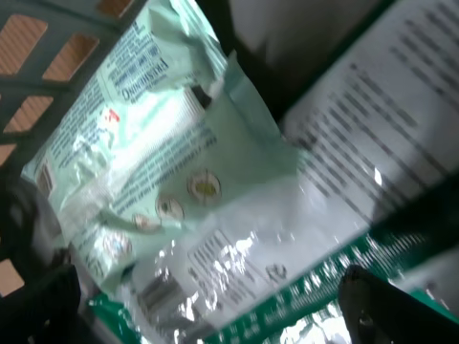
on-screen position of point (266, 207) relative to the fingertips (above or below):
above
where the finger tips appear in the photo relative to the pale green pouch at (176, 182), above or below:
below
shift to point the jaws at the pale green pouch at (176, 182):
left by 1.1 centimeters and up by 1.7 centimeters
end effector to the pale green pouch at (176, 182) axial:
3.4 centimeters
